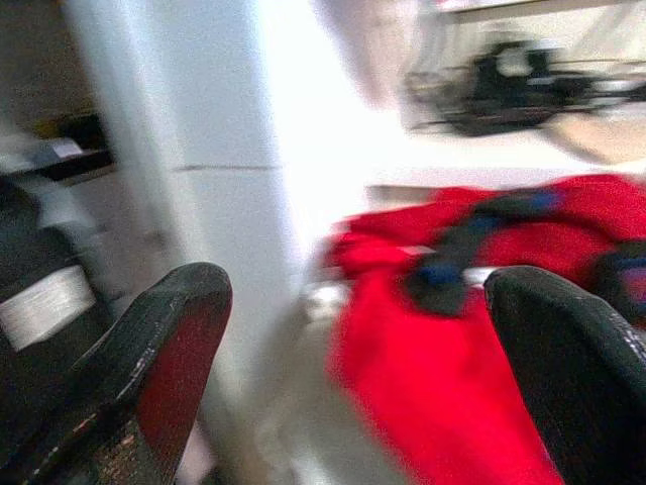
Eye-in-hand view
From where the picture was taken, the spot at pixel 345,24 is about 0.457 meters away.
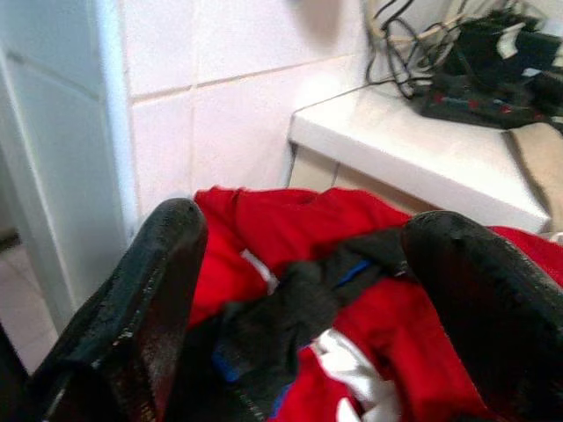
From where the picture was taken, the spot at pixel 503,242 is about 0.073 meters away.
